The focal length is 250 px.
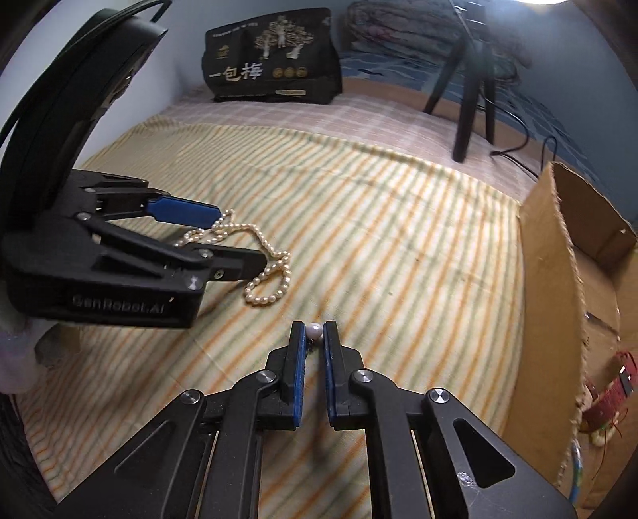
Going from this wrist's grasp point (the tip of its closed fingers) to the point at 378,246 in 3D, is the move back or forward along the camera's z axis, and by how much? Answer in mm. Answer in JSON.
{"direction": "forward", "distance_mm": 22}

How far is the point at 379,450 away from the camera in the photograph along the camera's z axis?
4.8 cm

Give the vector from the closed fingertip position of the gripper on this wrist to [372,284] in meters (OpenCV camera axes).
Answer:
(0.032, -0.026, 0.008)

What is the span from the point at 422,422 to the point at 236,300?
11.4cm

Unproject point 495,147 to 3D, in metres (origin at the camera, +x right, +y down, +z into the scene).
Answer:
(0.245, -0.160, 0.236)

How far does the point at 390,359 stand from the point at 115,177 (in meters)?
0.20

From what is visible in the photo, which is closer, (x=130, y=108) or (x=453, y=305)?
(x=453, y=305)

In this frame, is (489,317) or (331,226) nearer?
(489,317)

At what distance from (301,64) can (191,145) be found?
18.8 cm

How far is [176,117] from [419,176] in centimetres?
41.1

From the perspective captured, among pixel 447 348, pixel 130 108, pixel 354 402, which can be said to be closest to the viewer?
pixel 354 402

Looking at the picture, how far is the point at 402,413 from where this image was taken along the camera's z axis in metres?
0.06

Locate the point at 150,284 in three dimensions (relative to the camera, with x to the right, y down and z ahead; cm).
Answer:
(-5.8, 0.7, 7.3)

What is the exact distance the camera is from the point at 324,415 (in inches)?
3.96

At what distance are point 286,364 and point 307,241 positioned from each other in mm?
87

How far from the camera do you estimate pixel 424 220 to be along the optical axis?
0.16m

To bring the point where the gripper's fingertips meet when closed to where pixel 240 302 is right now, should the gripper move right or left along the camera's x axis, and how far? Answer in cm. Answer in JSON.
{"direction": "left", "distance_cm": 4.3}

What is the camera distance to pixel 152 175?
0.22 m

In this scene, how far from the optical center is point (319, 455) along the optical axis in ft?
0.29

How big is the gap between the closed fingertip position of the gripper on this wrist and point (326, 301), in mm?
18

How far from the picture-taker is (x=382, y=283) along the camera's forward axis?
0.14 metres

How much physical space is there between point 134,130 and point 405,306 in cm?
50.2

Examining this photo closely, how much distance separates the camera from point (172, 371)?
0.11 metres

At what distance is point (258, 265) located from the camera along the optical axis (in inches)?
5.52

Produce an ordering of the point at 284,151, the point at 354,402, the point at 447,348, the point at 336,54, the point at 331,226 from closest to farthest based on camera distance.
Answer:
the point at 354,402, the point at 447,348, the point at 331,226, the point at 284,151, the point at 336,54

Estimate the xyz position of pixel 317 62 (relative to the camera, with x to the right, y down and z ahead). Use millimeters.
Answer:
(5, -276, 250)
